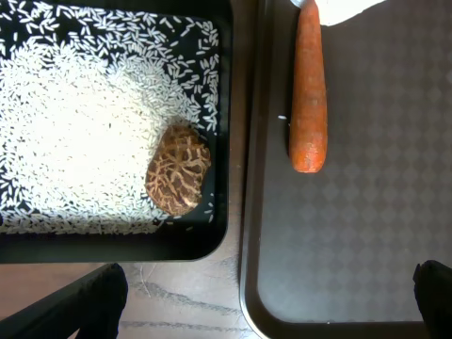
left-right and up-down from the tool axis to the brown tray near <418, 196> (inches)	right 5.1 / down 2.6
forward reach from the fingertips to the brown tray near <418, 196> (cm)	15.8
